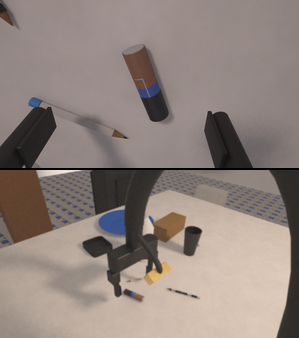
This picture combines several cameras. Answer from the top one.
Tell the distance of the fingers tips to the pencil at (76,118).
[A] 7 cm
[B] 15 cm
[A]
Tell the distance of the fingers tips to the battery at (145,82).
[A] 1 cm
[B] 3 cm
[B]
